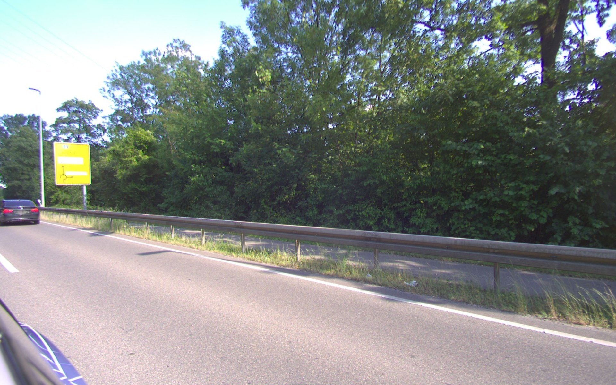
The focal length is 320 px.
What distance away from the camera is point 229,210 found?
1417 cm

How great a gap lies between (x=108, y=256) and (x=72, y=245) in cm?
262

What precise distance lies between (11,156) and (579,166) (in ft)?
248

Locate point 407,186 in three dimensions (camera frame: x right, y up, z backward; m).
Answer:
(2.98, 0.13, -9.12)

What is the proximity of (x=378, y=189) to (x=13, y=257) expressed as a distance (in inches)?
389

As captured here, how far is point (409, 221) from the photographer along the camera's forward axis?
10.2 metres

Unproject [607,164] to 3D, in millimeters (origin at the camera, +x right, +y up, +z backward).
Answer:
(5720, 492, -6025)

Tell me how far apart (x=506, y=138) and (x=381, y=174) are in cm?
314

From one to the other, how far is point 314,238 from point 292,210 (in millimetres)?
5975

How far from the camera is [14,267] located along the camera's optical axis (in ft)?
22.2

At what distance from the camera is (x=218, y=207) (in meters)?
15.2

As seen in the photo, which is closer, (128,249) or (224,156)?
(128,249)

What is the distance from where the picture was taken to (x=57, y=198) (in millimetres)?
40365

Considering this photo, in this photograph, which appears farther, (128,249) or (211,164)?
(211,164)

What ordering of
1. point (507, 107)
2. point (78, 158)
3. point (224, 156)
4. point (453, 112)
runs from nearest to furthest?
point (507, 107)
point (453, 112)
point (224, 156)
point (78, 158)

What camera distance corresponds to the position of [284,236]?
7.33 metres

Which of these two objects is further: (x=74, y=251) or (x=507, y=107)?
(x=74, y=251)

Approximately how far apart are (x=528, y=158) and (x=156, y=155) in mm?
20862

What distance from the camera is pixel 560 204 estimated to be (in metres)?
6.89

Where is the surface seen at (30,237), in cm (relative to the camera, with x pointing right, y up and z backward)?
(-1042, -171, -1224)

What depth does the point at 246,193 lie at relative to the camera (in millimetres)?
13709

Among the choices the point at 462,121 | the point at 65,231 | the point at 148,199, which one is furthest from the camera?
the point at 148,199

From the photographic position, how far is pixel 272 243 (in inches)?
409
